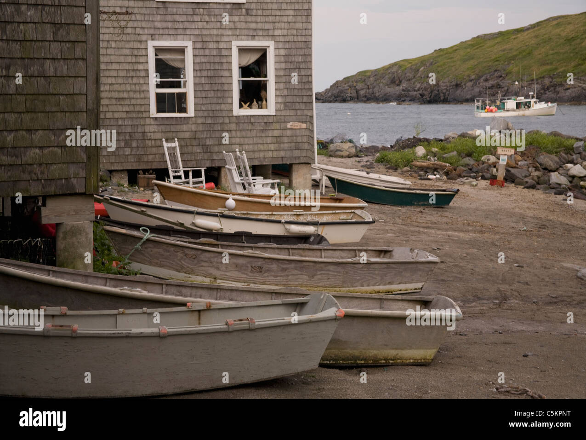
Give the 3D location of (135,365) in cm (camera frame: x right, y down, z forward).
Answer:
(-130, 120, 510)

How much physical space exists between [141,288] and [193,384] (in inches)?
66.9

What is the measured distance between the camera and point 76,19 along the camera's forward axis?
22.5 ft

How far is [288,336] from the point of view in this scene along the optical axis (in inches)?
214

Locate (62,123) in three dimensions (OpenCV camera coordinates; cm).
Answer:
(-261, -110, 698)

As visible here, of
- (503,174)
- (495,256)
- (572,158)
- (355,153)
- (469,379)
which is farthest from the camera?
(355,153)

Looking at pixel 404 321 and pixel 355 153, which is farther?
pixel 355 153

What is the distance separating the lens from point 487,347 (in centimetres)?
724

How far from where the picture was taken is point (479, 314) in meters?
8.75

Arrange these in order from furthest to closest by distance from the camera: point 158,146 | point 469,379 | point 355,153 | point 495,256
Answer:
point 355,153, point 158,146, point 495,256, point 469,379

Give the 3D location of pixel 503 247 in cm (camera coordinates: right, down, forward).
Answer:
(435, 57, 1270)

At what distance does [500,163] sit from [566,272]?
9736mm

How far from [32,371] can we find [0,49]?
12.0 feet

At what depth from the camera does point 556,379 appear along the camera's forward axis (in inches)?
246

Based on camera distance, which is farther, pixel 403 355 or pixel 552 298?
pixel 552 298

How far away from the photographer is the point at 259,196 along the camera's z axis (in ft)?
39.7

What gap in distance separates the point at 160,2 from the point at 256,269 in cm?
866

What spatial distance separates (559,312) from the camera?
8.98m

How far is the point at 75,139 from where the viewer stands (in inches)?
277

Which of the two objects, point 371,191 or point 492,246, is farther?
point 371,191

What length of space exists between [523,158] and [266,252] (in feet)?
60.6

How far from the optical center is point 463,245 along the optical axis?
1265 cm
